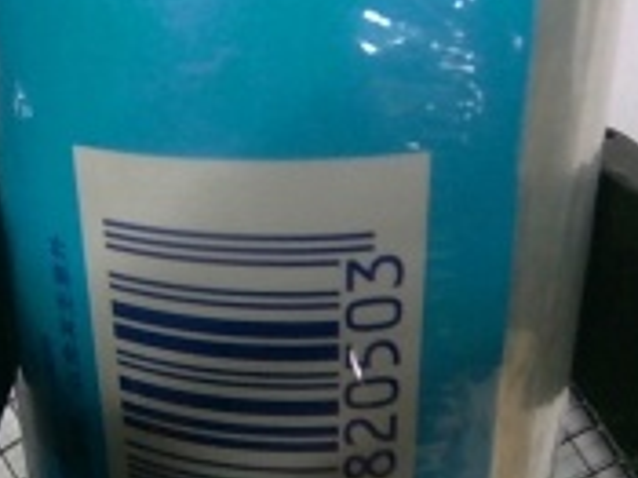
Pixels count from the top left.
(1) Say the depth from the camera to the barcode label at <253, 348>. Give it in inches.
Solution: 2.7 inches
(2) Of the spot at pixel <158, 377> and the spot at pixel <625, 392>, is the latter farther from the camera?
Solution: yep
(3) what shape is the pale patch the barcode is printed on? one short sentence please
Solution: it's a rectangle.
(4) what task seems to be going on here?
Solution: maybe scanning or handling a packaged item
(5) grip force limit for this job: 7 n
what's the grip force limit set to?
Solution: 7 n
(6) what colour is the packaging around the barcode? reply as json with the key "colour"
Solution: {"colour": "teal blue"}
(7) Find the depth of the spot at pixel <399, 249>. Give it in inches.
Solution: 2.7 inches
